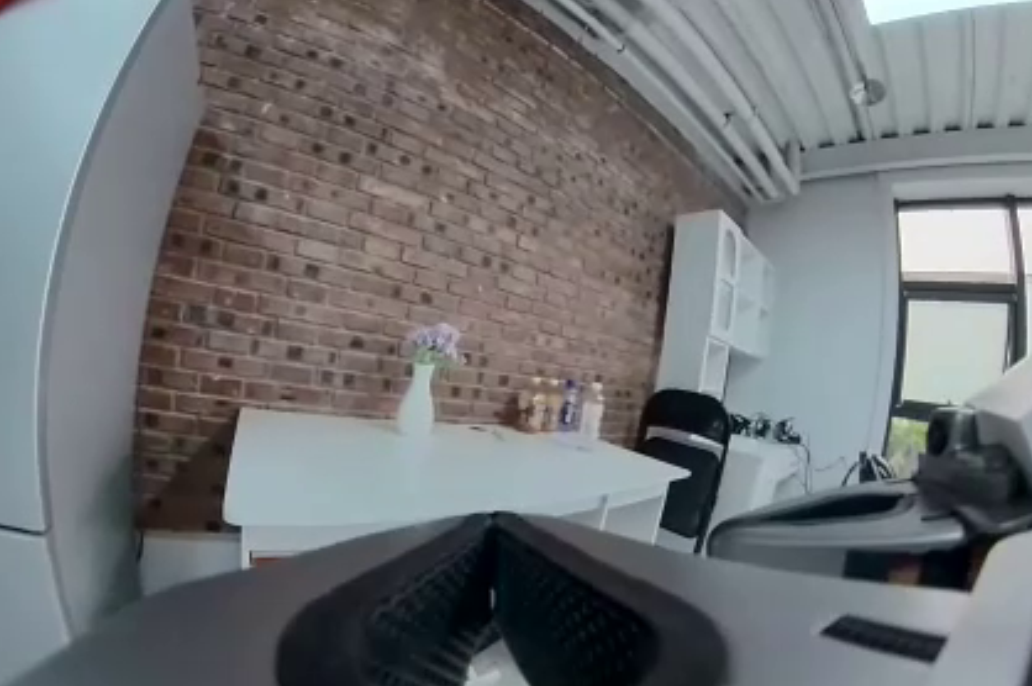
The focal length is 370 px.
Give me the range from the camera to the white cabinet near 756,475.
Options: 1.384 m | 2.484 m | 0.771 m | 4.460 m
1.384 m
